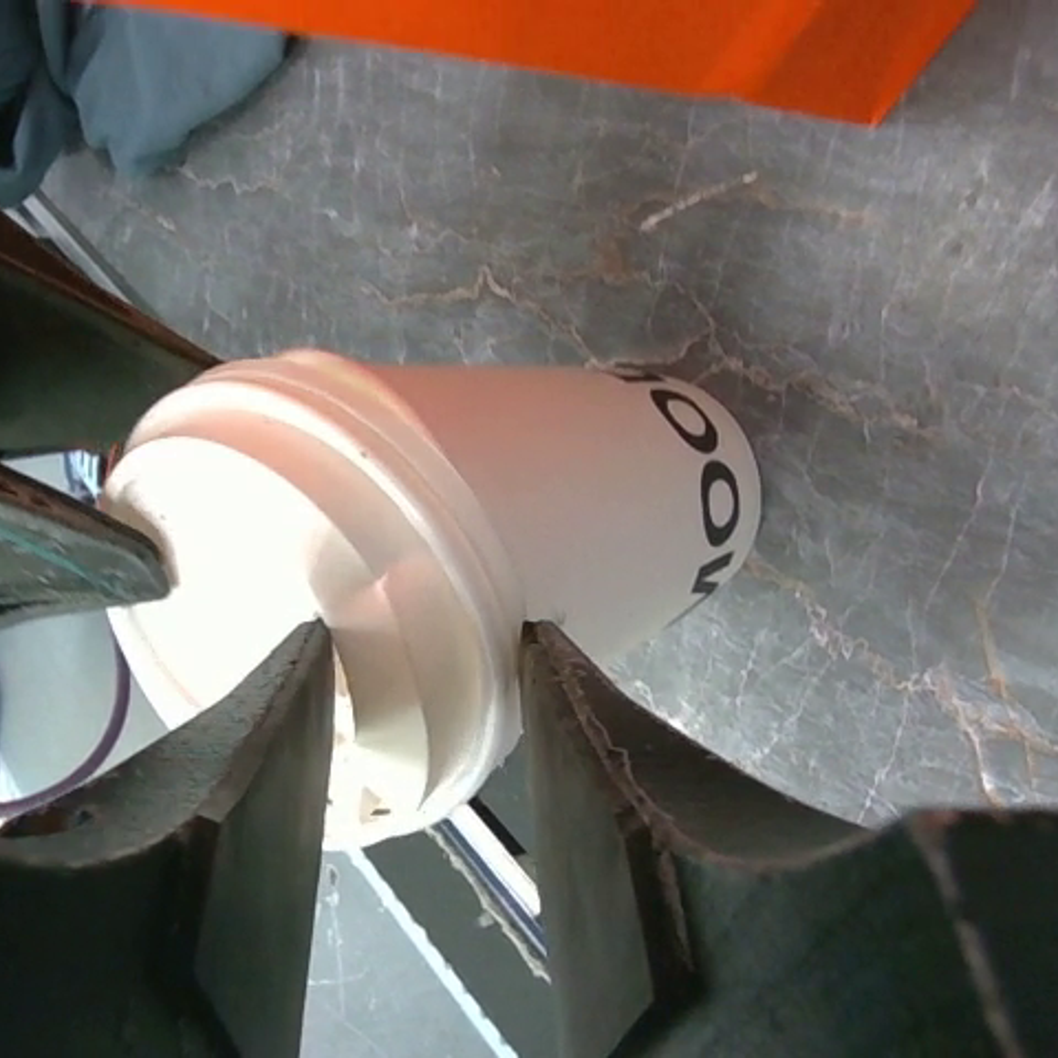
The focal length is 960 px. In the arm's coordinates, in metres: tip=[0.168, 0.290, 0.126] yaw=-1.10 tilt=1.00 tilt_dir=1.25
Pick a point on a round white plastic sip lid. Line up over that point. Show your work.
Round white plastic sip lid: pixel (294, 512)
Where the gripper would land: (425, 639)
Gap right in the picture ≈ -0.015 m
Gap up in the picture ≈ 0.020 m
Picture right, in the arm's axes = (cos(yaw), sin(yaw)) = (cos(-1.10), sin(-1.10)) = (0.454, -0.891)
Picture up, in the arm's axes = (-sin(yaw), cos(yaw)) = (0.891, 0.454)
Move = gap right · picture right + gap up · picture up = -0.015 · (0.454, -0.891) + 0.020 · (0.891, 0.454) = (0.011, 0.022) m
Goal = tip + move = (0.168, 0.290) + (0.011, 0.022) = (0.179, 0.312) m
Distance to move = √(0.011² + 0.022²) = 0.025 m
Lined up before moving (within 0.02 m)? 0.025 ≥ 0.02, so no
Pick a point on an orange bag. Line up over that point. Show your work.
Orange bag: pixel (821, 56)
Where the gripper would land: (425, 639)
Gap right in the picture ≈ 0.019 m
Gap up in the picture ≈ 0.092 m
Picture right, in the arm's axes = (cos(yaw), sin(yaw)) = (cos(-1.10), sin(-1.10)) = (0.454, -0.891)
Picture up, in the arm's axes = (-sin(yaw), cos(yaw)) = (0.891, 0.454)
Move = gap right · picture right + gap up · picture up = 0.019 · (0.454, -0.891) + 0.092 · (0.891, 0.454) = (0.091, 0.025) m
Goal = tip + move = (0.168, 0.290) + (0.091, 0.025) = (0.259, 0.315) m
Distance to move = √(0.091² + 0.025²) = 0.094 m
Lined up before moving (within 0.02 m)? 0.094 ≥ 0.02, so no
